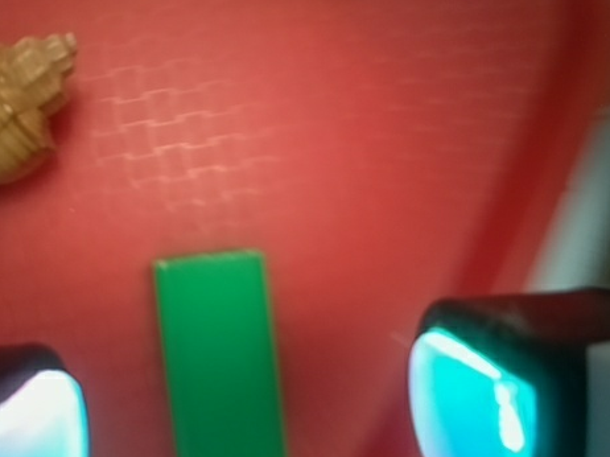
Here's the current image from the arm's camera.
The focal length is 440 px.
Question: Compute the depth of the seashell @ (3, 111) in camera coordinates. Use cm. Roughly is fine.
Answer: 7 centimeters

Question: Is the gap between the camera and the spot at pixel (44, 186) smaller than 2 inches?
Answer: no

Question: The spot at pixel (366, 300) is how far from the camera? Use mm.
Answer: 132 millimeters

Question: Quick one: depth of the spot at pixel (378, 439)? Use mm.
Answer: 130 millimeters

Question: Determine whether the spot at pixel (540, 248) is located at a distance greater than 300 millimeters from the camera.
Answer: no

